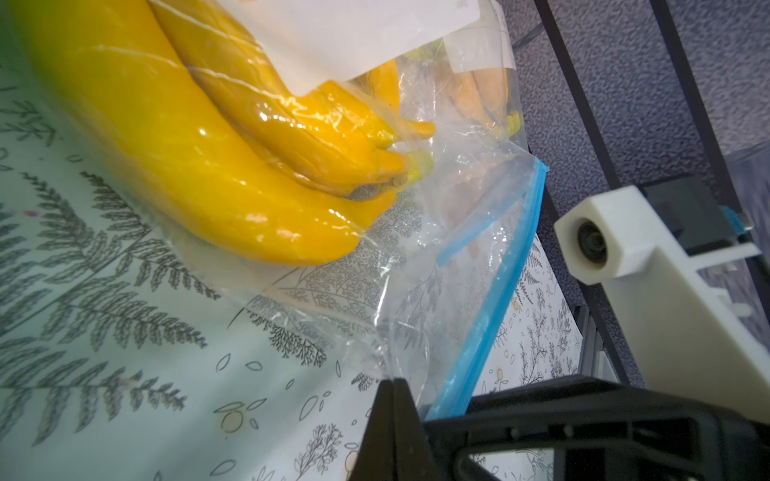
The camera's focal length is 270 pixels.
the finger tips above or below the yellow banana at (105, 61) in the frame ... below
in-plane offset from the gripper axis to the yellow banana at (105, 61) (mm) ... left 78 and up 95
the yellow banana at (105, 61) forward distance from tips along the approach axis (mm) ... 25
